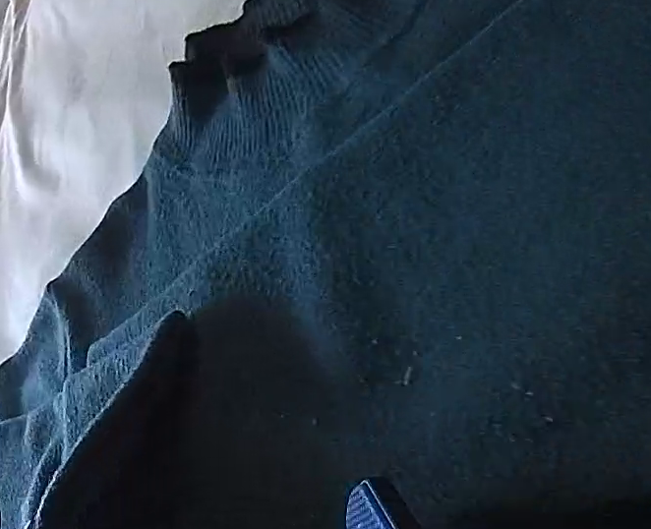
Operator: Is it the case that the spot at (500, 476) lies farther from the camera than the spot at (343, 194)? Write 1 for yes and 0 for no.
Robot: 0
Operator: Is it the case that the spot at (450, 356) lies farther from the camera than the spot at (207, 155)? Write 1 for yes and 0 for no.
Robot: 0
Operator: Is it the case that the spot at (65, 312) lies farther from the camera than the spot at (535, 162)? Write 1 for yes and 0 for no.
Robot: 1
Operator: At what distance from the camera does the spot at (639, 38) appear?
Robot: 134 mm
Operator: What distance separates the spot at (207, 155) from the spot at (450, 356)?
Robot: 169 mm
